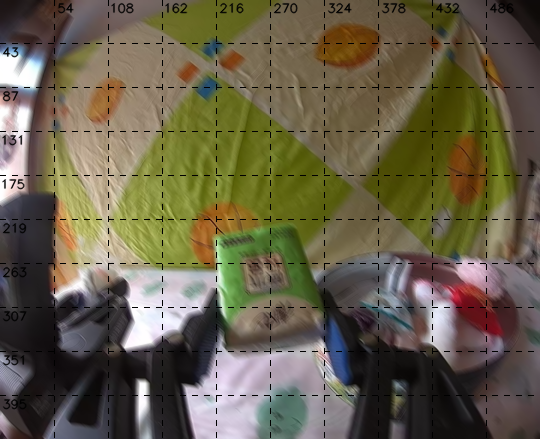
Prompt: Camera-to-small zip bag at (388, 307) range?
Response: Approx. 18.3 centimeters.

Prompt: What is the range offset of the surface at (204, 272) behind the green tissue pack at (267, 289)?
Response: Approx. 34.7 centimeters.

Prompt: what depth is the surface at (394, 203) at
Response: Approx. 39.0 centimeters.

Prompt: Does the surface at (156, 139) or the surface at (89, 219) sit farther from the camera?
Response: The surface at (89, 219).

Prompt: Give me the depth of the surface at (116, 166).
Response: Approx. 39.9 centimeters.

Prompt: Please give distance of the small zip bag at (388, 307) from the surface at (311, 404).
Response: Approx. 12.0 centimeters.

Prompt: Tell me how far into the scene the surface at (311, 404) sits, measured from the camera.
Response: Approx. 14.2 centimeters.

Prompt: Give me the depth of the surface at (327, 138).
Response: Approx. 35.4 centimeters.

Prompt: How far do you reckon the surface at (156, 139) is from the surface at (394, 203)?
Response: Approx. 49.4 centimeters.

